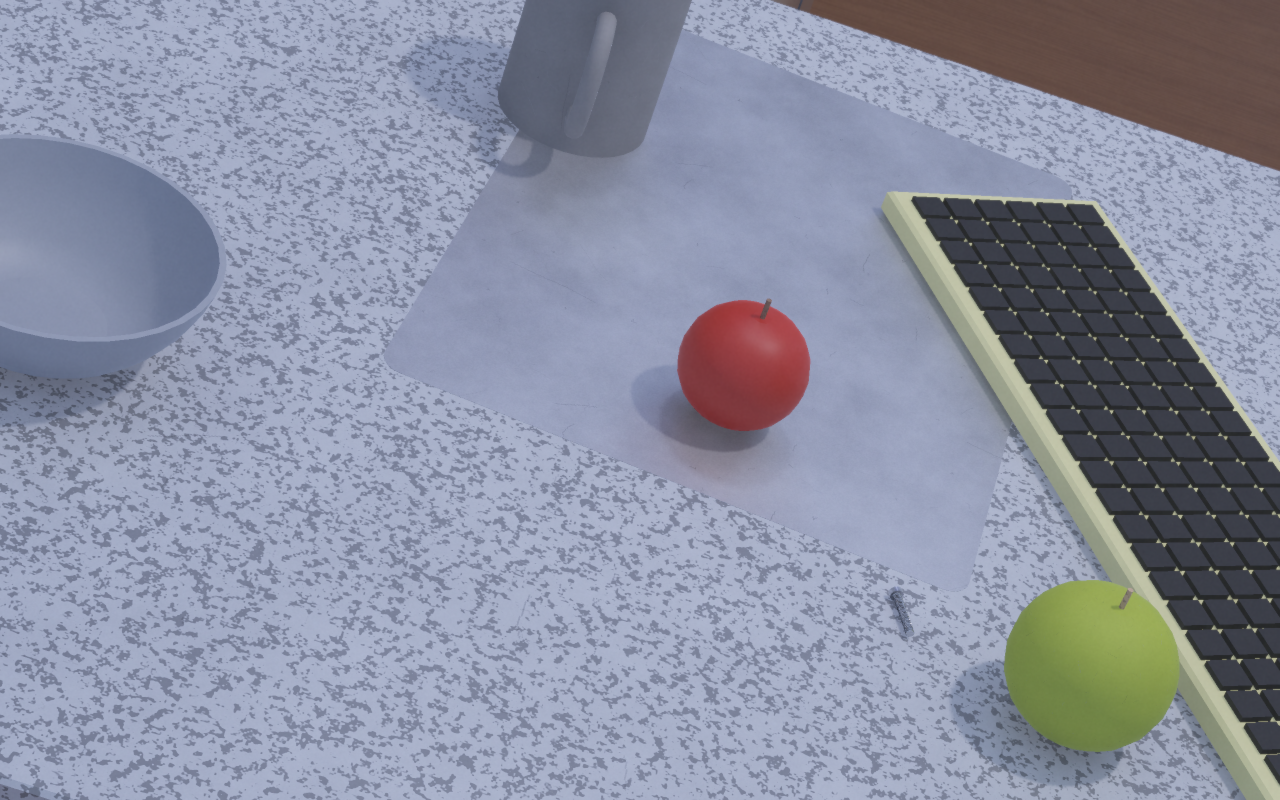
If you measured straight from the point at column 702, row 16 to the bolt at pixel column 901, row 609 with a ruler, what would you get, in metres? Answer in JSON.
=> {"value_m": 0.49}
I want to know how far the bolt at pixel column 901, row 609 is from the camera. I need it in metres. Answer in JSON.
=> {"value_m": 1.29}
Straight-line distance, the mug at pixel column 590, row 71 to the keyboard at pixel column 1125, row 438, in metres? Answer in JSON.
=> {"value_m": 0.31}
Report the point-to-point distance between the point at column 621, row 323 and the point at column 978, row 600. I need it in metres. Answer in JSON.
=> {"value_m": 0.22}
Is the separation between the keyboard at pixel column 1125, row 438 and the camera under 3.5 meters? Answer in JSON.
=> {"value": true}
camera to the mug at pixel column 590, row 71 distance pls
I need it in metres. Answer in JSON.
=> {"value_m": 1.44}
